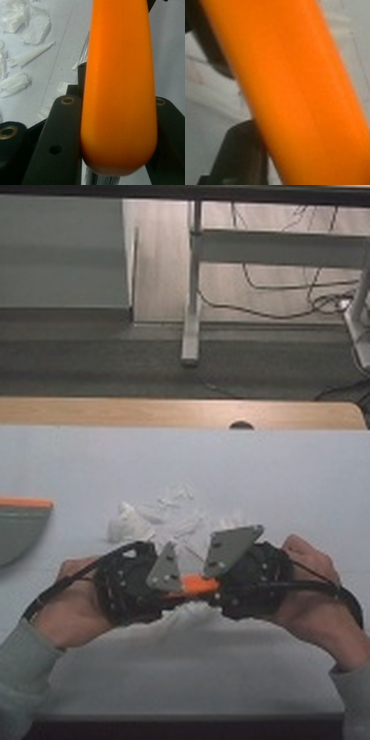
is the handle near (288, 73) closer than 30 mm to the camera
=> nope
Is point (218, 8) more than 100 mm from where the picture was taken?
=> nope
How far back from the lens is point (281, 39)? Give it in mm.
=> 80 mm
Depth comparison between point (332, 145) and point (349, 33): which is farther?
=> point (349, 33)
i need the depth for point (298, 25)
Give it in mm.
=> 80 mm
